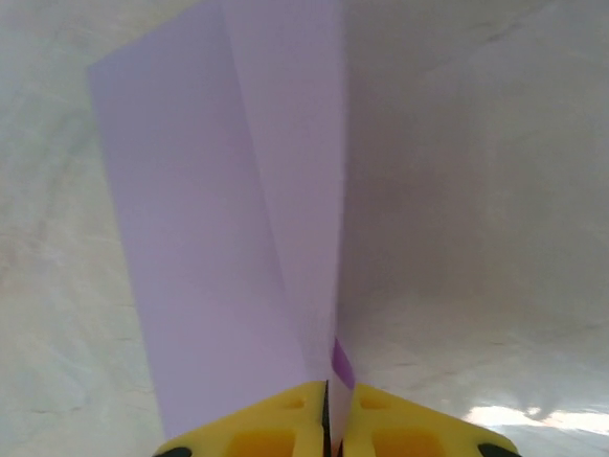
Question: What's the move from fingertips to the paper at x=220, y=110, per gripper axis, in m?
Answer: left by 0.040, up by 0.052, forward by 0.088

